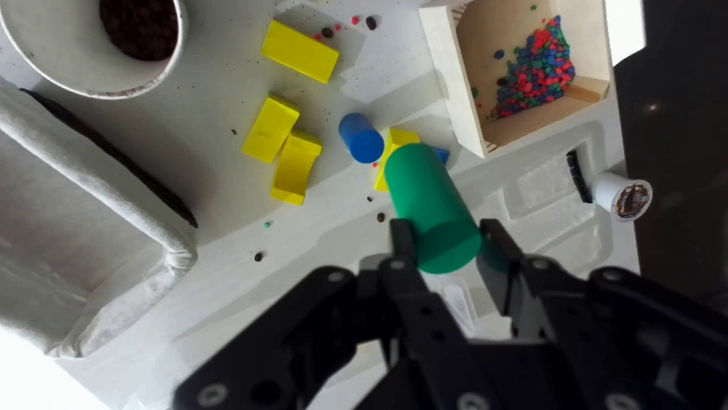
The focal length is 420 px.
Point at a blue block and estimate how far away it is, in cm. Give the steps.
Location: (362, 138)
Edges: (347, 149), (373, 128)
Span in the image = √((373 - 347)² + (149 - 128)²) = 33 px
Real span ≈ 2.7 cm
Distance = focal length × real span / span in the image = 420 × 2.7 / 33 = 34.4 cm
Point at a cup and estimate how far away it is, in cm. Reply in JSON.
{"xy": [69, 40], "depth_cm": 26.3}
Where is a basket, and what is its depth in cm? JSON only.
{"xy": [97, 171], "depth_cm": 28.6}
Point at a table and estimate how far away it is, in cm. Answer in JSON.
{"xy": [335, 222], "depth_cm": 42.9}
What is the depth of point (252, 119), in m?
0.37
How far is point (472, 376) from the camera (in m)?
0.08
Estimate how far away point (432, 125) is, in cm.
41.1
